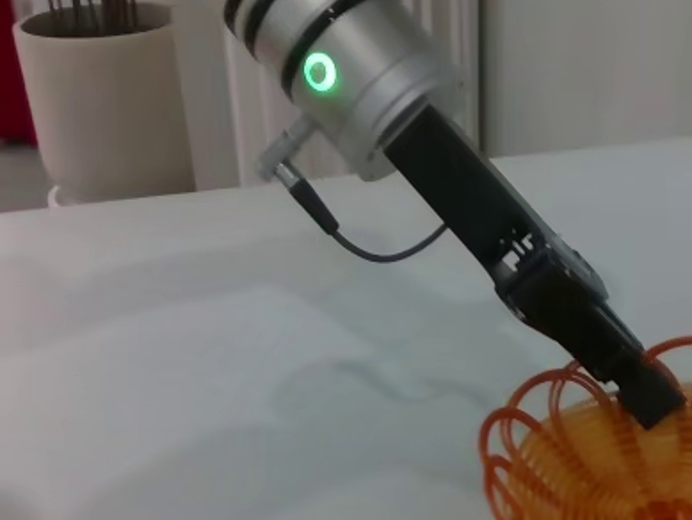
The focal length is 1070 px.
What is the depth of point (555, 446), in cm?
39.7
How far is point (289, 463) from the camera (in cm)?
45.6
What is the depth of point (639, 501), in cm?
39.9
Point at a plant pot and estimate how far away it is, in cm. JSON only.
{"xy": [107, 104], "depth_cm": 181.6}
